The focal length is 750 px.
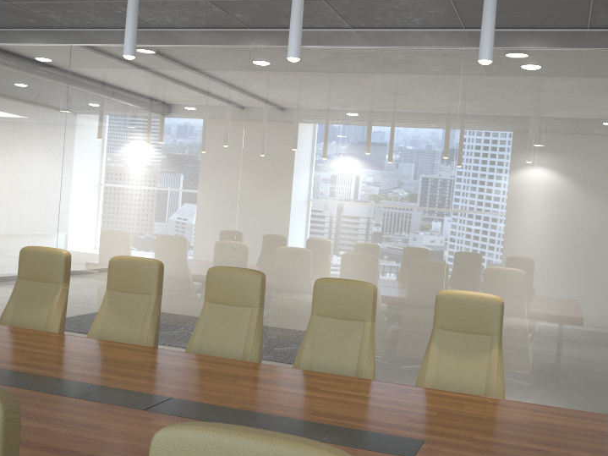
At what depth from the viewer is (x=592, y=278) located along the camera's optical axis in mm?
6107

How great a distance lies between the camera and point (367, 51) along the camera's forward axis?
22.1 ft

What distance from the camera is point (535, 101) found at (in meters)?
6.26

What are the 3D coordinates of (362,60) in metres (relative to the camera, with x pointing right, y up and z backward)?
(0.53, 1.51, -6.75)

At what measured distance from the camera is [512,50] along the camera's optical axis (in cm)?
632

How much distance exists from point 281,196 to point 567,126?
259cm

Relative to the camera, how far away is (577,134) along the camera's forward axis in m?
6.15

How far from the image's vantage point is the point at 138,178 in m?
7.49

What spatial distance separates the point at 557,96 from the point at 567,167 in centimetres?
60

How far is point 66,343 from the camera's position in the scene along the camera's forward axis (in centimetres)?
469

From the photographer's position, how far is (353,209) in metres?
6.76

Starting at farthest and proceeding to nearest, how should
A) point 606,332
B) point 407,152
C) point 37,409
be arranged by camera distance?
point 407,152, point 606,332, point 37,409

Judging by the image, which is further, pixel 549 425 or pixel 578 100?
pixel 578 100

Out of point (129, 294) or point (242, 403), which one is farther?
point (129, 294)

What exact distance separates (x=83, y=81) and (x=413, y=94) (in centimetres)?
341

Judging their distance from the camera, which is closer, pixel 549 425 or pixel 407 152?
pixel 549 425

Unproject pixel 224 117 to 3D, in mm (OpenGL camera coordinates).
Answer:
(-759, 1059, -7184)

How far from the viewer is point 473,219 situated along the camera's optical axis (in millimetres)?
6423

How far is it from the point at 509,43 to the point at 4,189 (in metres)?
5.32

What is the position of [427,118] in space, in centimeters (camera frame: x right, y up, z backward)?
(108, 96, -655)

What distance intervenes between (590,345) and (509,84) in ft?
7.47

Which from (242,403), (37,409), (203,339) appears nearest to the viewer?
(37,409)

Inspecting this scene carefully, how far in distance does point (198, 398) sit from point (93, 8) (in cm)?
442
